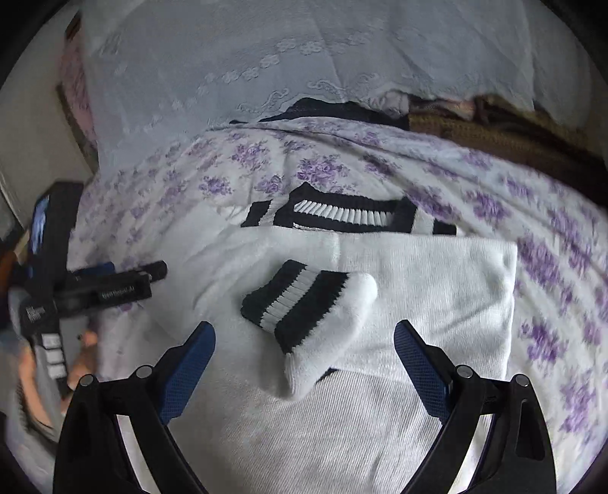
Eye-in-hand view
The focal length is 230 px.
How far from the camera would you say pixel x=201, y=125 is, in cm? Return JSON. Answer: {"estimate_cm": 58.7}
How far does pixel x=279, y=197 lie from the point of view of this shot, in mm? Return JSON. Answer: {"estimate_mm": 283}
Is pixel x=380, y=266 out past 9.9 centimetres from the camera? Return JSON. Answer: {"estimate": true}
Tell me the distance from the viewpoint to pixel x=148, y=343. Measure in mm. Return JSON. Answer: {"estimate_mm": 176}
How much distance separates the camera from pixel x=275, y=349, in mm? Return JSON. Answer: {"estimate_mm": 164}
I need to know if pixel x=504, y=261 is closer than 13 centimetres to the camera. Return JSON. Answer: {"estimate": false}
